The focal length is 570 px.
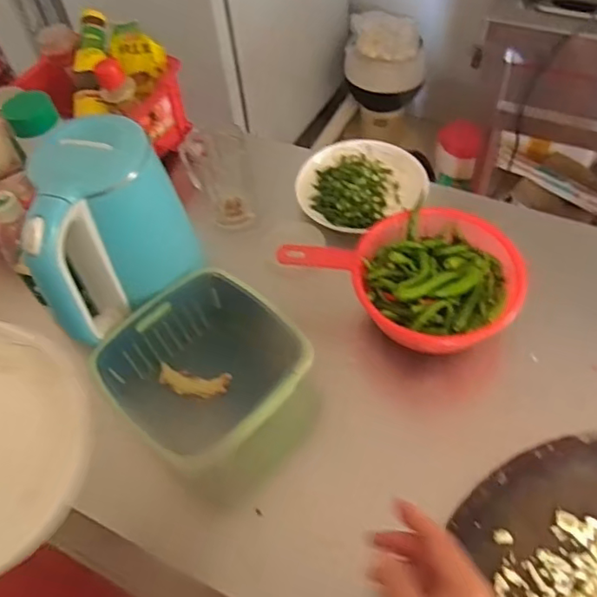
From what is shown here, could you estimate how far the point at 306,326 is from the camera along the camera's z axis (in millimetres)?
721

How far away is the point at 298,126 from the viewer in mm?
1855

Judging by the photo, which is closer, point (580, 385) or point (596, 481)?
point (596, 481)

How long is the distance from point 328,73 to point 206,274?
4.741 feet

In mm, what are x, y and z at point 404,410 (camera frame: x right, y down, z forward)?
(128, 133, 683)

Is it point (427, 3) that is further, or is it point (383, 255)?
point (427, 3)

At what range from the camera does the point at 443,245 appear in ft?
2.26

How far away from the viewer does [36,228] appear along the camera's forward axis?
530mm

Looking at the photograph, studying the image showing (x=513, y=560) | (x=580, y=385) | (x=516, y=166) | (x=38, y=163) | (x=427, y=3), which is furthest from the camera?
(x=427, y=3)

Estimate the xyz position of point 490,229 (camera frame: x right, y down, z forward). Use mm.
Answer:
(224, -80, 658)

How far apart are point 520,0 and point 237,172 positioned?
715 mm

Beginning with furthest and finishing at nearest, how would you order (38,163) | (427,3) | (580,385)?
1. (427,3)
2. (580,385)
3. (38,163)

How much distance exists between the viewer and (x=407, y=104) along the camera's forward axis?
6.202 feet

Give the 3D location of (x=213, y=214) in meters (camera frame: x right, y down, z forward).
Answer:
(-0.118, -0.119, 0.810)

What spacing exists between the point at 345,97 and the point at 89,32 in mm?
1177

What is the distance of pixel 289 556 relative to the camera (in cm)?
65.1

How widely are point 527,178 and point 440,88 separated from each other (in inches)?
20.65

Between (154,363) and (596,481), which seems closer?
(596,481)

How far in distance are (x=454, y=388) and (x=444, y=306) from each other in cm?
10.8

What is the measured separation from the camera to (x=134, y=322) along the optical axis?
0.65 m

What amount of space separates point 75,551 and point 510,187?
52.36 inches

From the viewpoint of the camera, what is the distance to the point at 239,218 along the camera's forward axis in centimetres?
81.0

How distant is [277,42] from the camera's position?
5.162 ft
